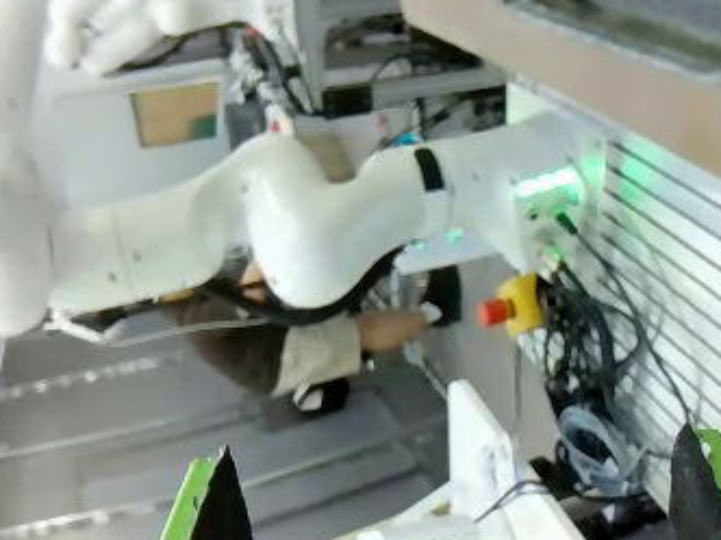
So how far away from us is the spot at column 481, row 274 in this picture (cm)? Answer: 330.1cm
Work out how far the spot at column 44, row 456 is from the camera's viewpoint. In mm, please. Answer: 4110mm
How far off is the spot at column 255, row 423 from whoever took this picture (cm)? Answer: 444.0cm
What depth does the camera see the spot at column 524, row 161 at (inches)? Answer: 35.6in
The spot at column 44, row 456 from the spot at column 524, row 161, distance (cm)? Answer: 392.8cm
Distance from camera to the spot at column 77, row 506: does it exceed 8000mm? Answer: nope
